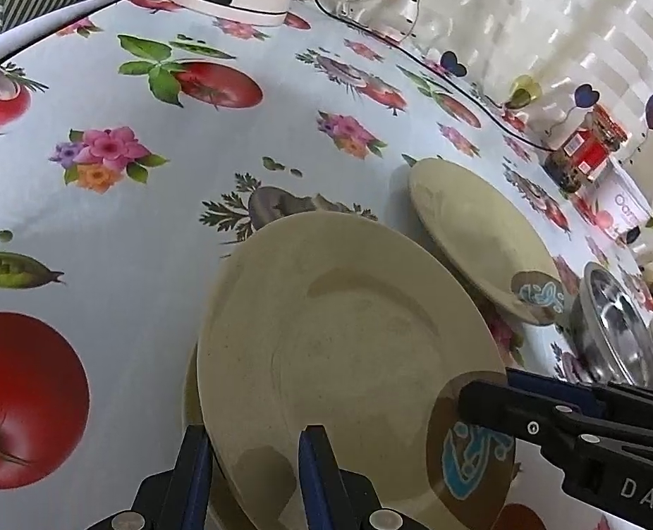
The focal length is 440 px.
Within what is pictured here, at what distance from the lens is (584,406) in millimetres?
167

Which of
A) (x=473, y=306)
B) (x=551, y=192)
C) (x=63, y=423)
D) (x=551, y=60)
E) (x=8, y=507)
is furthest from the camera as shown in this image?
(x=551, y=60)

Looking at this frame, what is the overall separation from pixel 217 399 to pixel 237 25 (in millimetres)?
395

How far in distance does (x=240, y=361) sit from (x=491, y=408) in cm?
10.4

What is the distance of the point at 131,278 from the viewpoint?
0.539 ft

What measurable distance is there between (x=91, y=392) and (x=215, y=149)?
0.512ft

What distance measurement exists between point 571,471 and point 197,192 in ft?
0.660

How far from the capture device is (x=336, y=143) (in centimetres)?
30.2

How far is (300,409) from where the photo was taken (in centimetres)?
13.7

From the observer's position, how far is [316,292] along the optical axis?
16.1cm

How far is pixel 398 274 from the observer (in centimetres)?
18.8

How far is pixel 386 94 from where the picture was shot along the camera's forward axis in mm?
417

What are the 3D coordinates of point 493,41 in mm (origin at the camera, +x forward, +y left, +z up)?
(553, -259, 335)

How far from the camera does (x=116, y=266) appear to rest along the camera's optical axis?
0.164 metres

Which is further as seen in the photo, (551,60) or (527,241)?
(551,60)

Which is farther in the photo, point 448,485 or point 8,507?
point 448,485

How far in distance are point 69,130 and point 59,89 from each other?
0.154 feet

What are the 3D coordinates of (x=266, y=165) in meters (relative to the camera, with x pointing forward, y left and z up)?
(0.248, 0.033, 0.058)

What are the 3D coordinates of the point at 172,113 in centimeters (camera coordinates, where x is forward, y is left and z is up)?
(24.3, 9.0, 9.6)

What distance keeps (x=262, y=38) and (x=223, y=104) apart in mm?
158

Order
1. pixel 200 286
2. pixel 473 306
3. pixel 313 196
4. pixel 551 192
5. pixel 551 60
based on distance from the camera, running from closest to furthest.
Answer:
pixel 200 286, pixel 473 306, pixel 313 196, pixel 551 192, pixel 551 60

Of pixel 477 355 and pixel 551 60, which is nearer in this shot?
pixel 477 355

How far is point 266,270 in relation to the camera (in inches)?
5.80
